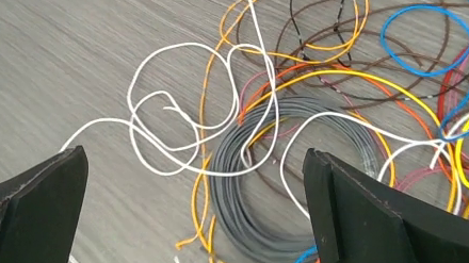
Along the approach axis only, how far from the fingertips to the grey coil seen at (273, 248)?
3.0 cm
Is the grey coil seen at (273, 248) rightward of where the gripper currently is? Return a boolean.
true
